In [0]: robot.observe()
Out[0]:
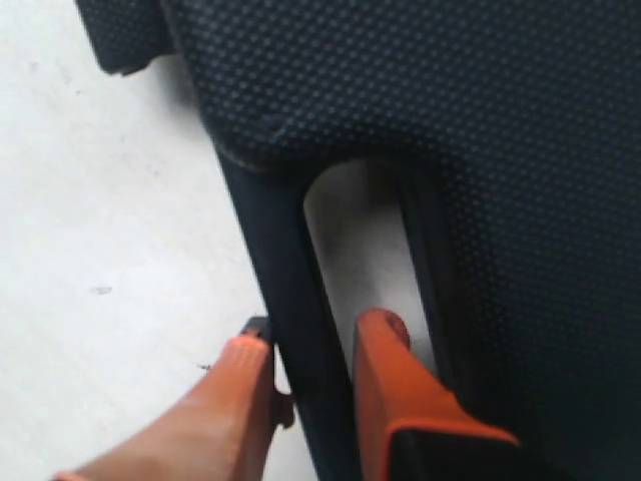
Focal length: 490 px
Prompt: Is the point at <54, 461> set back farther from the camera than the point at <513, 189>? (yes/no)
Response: Yes

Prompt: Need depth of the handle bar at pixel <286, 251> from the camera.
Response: 9.4 centimetres

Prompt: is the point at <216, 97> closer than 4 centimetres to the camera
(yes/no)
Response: No

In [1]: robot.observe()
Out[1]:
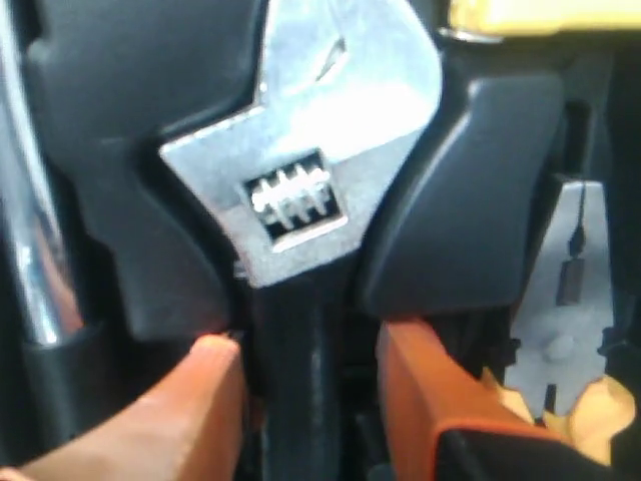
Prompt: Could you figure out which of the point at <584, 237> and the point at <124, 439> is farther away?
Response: The point at <584, 237>

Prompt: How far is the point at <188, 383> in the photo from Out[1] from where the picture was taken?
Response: 8.3 centimetres

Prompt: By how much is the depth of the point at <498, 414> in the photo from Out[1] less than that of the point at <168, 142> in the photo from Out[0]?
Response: 3.8 centimetres

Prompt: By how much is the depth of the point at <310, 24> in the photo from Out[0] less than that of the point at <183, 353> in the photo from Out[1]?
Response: 3.1 centimetres

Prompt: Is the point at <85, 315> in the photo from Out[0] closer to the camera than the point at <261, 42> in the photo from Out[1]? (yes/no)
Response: No

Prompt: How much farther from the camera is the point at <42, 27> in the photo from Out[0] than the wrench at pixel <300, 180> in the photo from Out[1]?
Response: 2.1 centimetres

